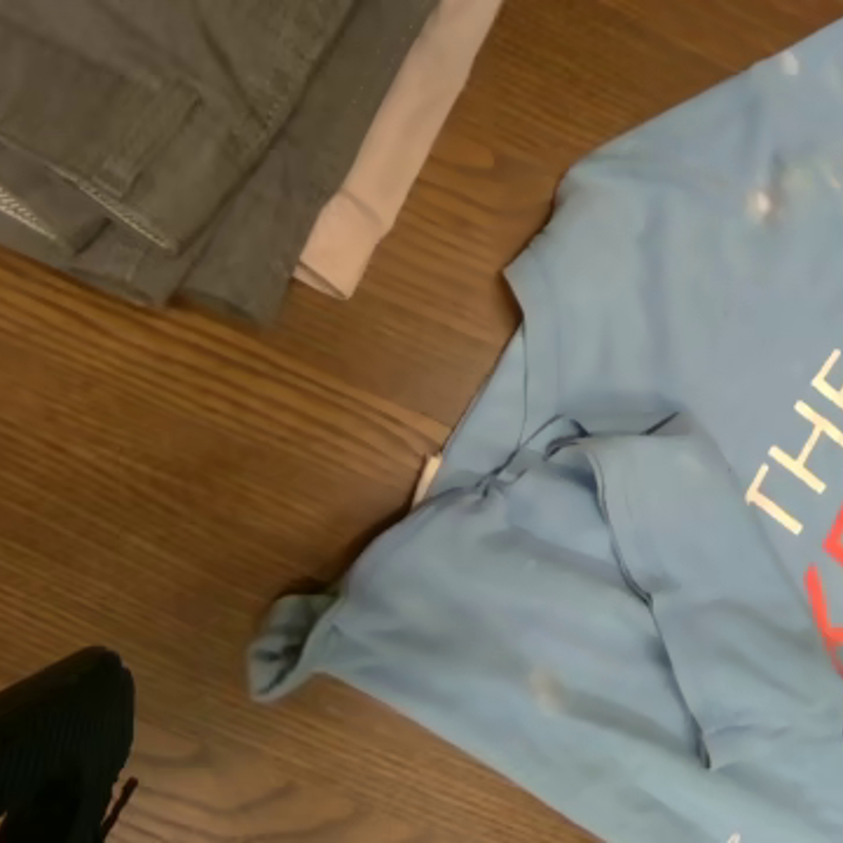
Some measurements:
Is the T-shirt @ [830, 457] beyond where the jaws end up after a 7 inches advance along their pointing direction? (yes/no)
Yes
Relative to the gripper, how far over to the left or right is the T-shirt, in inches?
6.2 inches to the right
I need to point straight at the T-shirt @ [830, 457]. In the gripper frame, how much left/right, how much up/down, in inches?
6.2 inches to the right, then 4.0 inches down
